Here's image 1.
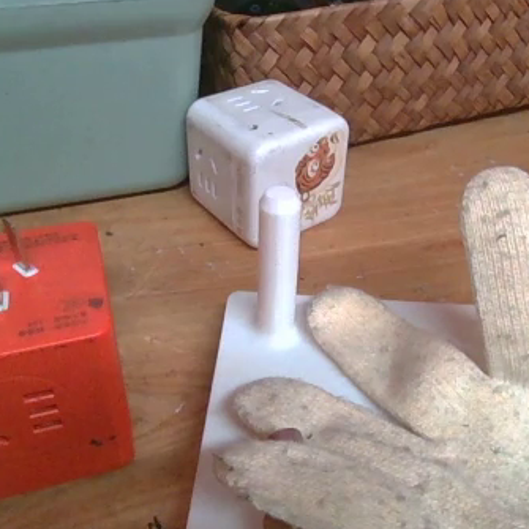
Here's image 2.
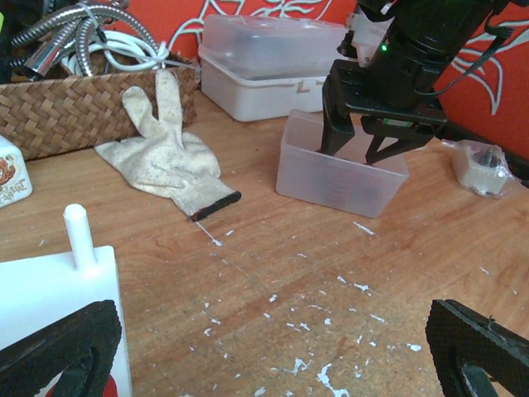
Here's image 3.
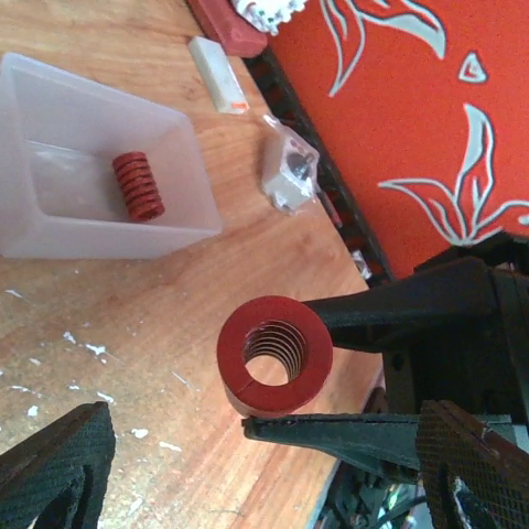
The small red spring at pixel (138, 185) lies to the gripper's left.
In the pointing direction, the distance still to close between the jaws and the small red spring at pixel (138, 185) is 268 millimetres.
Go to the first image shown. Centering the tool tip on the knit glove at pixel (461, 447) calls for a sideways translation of 58 millimetres right.
